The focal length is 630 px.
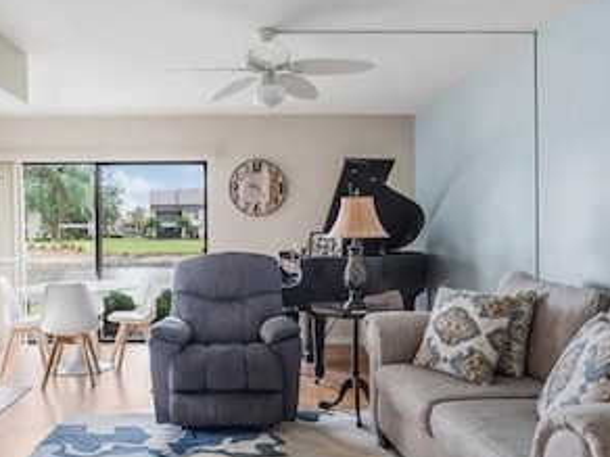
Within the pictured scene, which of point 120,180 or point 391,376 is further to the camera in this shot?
point 120,180

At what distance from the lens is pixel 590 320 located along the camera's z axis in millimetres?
2749

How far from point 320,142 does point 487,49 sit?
7.80ft

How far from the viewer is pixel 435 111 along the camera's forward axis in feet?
19.6

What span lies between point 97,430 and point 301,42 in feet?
8.96

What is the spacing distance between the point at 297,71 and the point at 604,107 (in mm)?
1619

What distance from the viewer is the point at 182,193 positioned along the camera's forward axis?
21.3 ft

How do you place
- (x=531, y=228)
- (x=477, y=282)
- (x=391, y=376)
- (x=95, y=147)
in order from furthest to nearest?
1. (x=95, y=147)
2. (x=477, y=282)
3. (x=531, y=228)
4. (x=391, y=376)

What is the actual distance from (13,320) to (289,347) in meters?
2.66

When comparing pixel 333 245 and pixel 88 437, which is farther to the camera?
pixel 333 245

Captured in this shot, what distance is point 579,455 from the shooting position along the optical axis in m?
1.71

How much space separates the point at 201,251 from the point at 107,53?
2.79 meters

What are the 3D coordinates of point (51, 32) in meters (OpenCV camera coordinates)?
(-1.55, -1.19, 3.67)

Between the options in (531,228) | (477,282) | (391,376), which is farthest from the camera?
(477,282)

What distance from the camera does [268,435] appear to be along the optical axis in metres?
3.57

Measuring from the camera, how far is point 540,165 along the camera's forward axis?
401cm

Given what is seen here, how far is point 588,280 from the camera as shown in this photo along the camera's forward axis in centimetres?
349

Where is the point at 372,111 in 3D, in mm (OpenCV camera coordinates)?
(654, -1173, 6383)

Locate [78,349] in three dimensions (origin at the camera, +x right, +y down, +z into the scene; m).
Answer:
(-2.09, 1.11, 5.55)

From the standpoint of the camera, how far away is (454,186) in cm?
552

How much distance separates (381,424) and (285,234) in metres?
3.29

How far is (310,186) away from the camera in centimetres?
647

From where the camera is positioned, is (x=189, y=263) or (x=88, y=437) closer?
(x=88, y=437)
